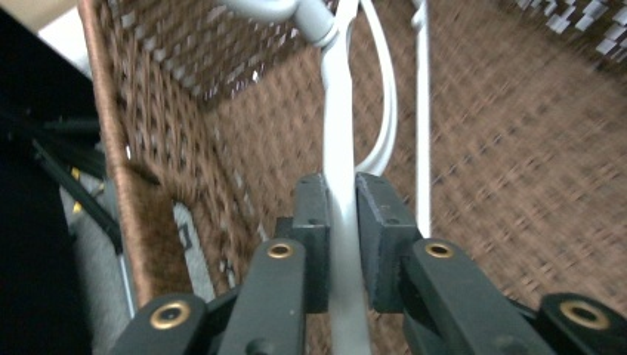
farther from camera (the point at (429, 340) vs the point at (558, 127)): The point at (558, 127)
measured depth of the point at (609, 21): 18.1 cm
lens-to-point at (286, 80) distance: 27.6 cm
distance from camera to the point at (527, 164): 19.0 cm
